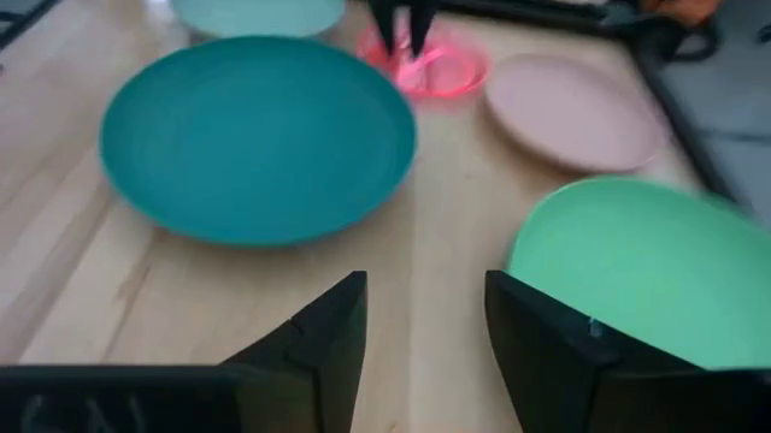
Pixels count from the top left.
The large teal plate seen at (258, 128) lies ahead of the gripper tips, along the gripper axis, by 27.7 centimeters.
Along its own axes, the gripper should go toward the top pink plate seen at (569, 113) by 19.9 centimeters to the right and 1.1 centimeters up.
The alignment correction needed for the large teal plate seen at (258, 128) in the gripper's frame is 13.2 centimeters to the left and 0.6 centimeters up.
